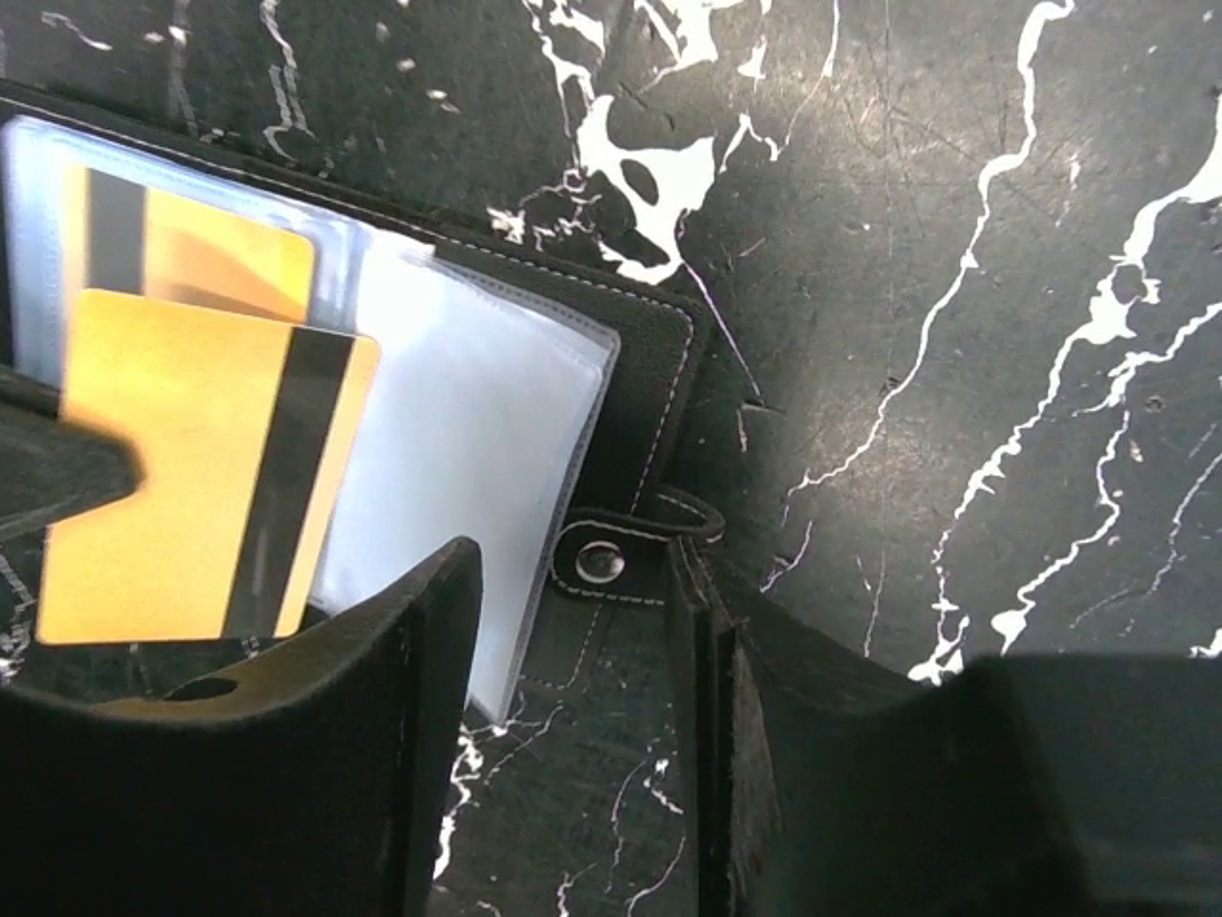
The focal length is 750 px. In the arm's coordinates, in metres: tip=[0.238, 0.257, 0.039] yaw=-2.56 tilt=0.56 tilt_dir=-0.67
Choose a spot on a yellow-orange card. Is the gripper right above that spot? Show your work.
Yellow-orange card: at (239, 409)
Where the gripper would land: (580, 531)
Offset right in the image ≈ -0.069 m
Offset up in the image ≈ 0.024 m
Image right, in the arm's axes = (cos(yaw), sin(yaw)) = (cos(-2.56), sin(-2.56)) = (-0.836, -0.549)
Image up, in the arm's axes = (-sin(yaw), cos(yaw)) = (0.549, -0.836)
Move = offset right · image right + offset up · image up = -0.069 · (-0.836, -0.549) + 0.024 · (0.549, -0.836) = (0.071, 0.018) m
Target = tip + move = (0.238, 0.257) + (0.071, 0.018) = (0.309, 0.275) m
Distance to move = √(0.071² + 0.018²) = 0.073 m
Lined up (within 0.02 m)? 0.073 ≥ 0.02, so no
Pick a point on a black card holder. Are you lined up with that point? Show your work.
Black card holder: at (663, 329)
Where the gripper would land: (580, 531)
Offset right in the image ≈ 0.014 m
Offset up in the image ≈ 0.040 m
Image right, in the arm's axes = (cos(yaw), sin(yaw)) = (cos(-2.56), sin(-2.56)) = (-0.836, -0.549)
Image up, in the arm's axes = (-sin(yaw), cos(yaw)) = (0.549, -0.836)
Move = offset right · image right + offset up · image up = 0.014 · (-0.836, -0.549) + 0.040 · (0.549, -0.836) = (0.010, -0.041) m
Target = tip + move = (0.238, 0.257) + (0.010, -0.041) = (0.248, 0.216) m
Distance to move = √(0.010² + (-0.041)²) = 0.042 m
Lined up (within 0.02 m)? 0.042 ≥ 0.02, so no
